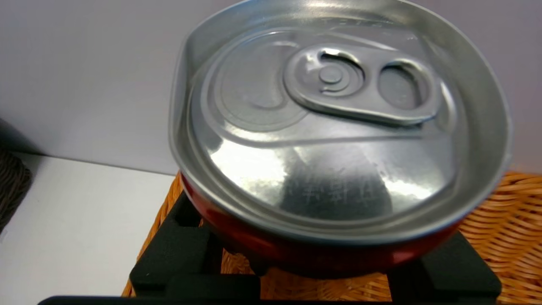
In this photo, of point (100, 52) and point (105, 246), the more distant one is point (105, 246).
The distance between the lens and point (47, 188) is 32.1 cm.
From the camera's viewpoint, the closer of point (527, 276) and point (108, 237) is point (527, 276).
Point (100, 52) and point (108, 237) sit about 19.2 cm from each other.
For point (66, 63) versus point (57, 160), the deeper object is point (57, 160).
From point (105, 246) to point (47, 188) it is 12.4 cm.
